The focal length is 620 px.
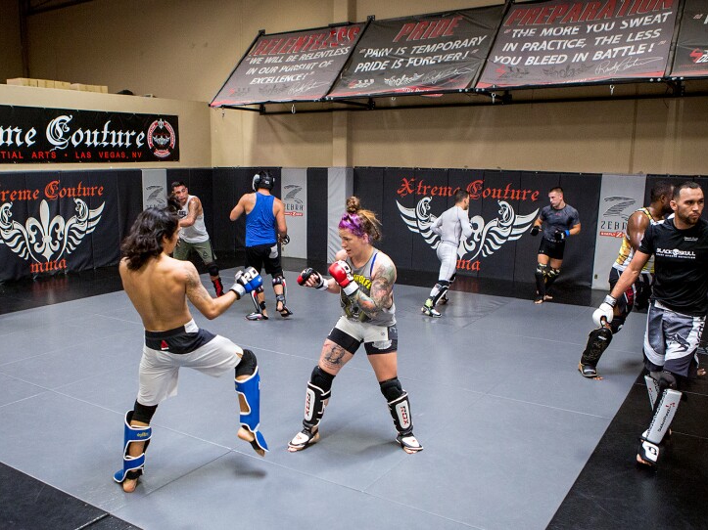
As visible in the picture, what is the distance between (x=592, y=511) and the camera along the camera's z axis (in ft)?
13.6

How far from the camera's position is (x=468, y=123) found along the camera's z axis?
1277cm

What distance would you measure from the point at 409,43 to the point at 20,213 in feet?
27.2

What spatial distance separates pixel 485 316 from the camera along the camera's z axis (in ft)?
30.9

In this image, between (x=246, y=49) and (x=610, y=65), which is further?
(x=246, y=49)

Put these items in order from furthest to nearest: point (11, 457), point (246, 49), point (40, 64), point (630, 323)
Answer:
point (40, 64) > point (246, 49) > point (630, 323) > point (11, 457)

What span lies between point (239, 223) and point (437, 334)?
8661 mm

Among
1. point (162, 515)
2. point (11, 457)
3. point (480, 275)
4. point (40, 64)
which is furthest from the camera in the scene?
point (40, 64)

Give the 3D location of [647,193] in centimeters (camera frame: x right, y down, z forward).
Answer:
(509, -125, 1094)

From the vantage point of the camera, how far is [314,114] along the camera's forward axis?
14698 mm

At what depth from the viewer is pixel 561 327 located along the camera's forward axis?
28.9 feet

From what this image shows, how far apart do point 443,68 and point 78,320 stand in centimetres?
770

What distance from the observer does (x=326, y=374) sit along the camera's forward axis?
4.86 meters

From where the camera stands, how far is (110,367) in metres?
6.81

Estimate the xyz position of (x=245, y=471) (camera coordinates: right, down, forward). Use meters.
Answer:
(-0.81, 1.54, 4.59)

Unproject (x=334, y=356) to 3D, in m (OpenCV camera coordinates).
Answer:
(-0.15, 0.71, 4.79)

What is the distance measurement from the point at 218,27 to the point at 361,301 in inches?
535

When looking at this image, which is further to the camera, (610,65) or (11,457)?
(610,65)

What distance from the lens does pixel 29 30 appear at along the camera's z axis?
20118mm

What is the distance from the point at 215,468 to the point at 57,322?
17.2 feet

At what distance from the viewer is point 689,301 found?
15.4ft

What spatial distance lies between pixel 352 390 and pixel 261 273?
6204mm
